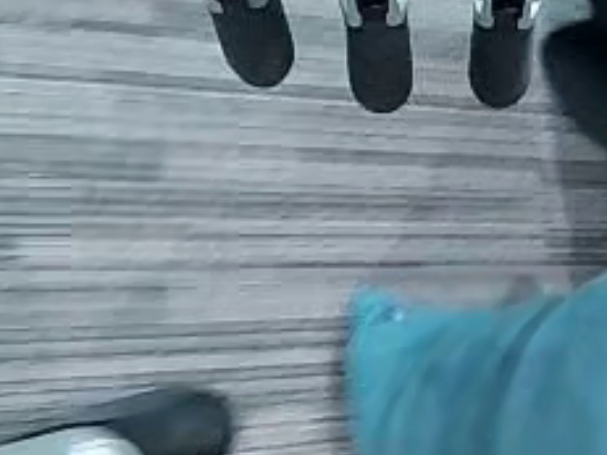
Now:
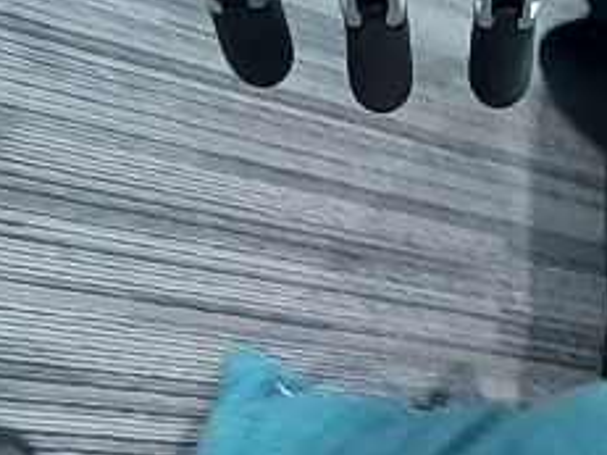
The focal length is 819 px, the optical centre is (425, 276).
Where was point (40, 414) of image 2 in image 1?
[233, 356]
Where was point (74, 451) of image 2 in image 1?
[263, 378]
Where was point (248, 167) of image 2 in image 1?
[335, 154]
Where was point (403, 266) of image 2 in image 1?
[466, 209]
